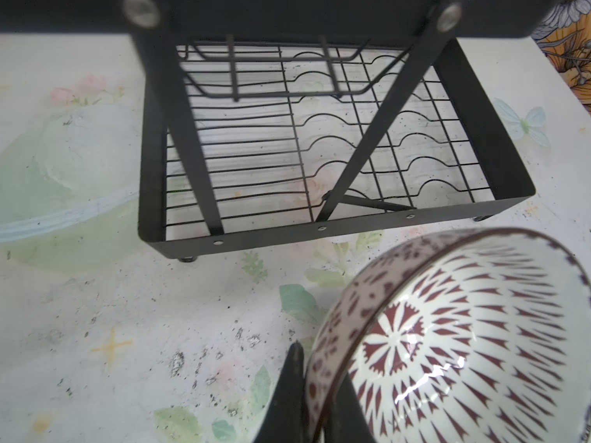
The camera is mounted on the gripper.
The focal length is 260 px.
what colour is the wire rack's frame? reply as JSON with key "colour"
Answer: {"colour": "black"}
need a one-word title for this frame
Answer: Kitchenware
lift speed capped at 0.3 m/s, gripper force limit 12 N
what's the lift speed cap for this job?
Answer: 0.3 m/s
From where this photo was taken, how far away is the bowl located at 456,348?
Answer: Approximately 12.2 cm
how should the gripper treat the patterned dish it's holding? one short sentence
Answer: Grip the rim gently but firmly, since it may be breakable.
